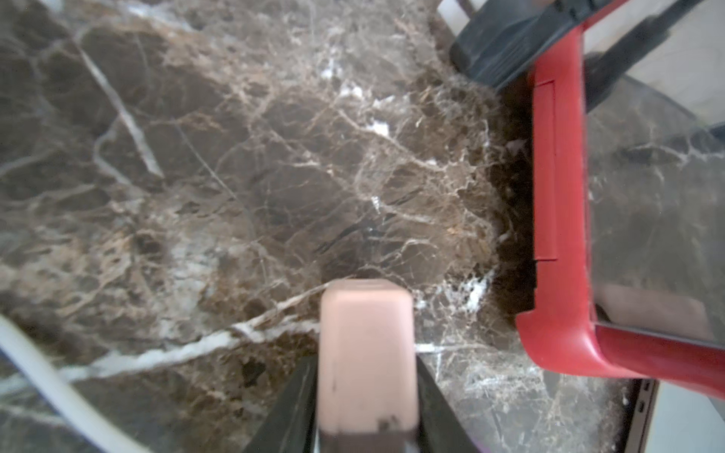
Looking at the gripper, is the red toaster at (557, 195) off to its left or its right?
right
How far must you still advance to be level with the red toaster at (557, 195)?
around 0.049 m
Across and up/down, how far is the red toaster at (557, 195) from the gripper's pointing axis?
0.092 m to the right and 0.047 m up
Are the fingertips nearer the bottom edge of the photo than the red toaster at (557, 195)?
yes
